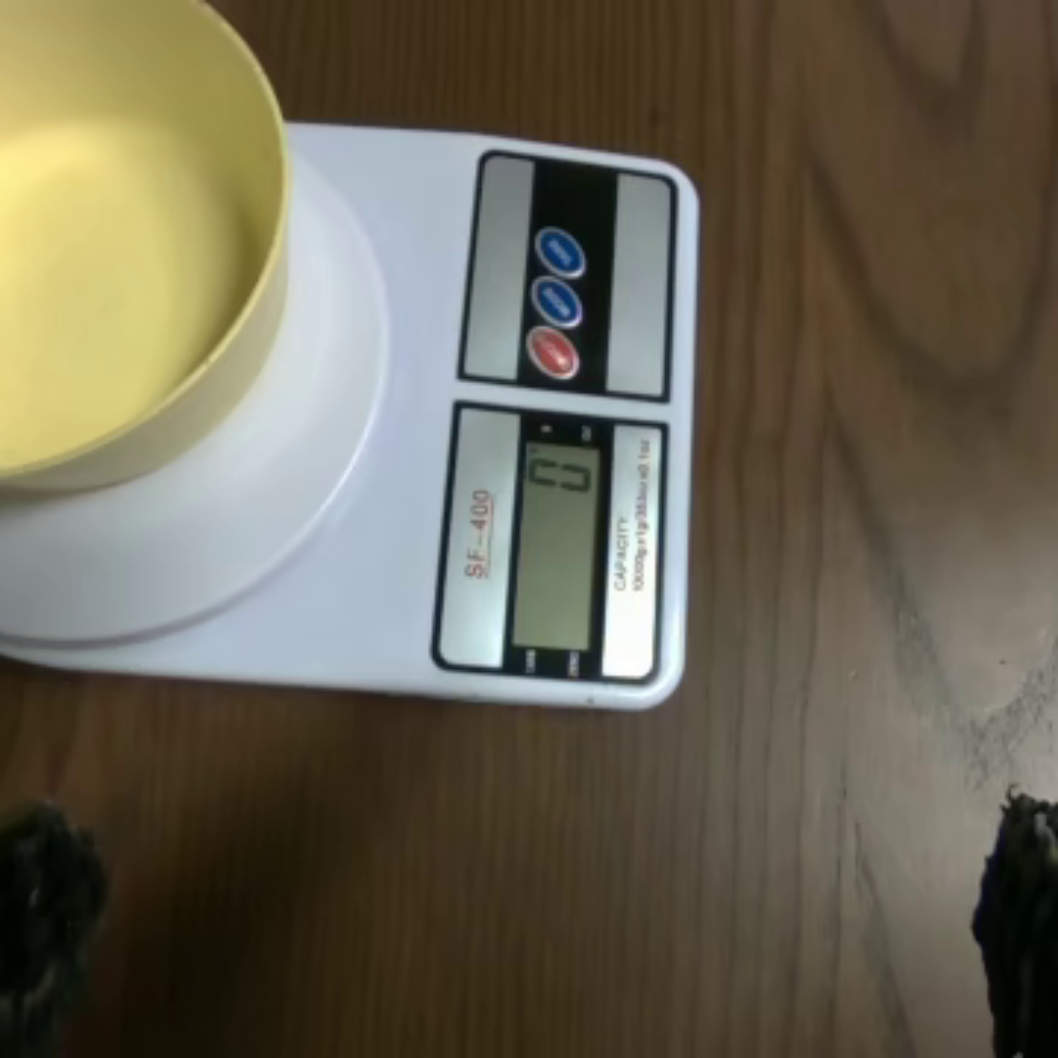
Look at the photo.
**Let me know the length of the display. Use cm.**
5.2 cm

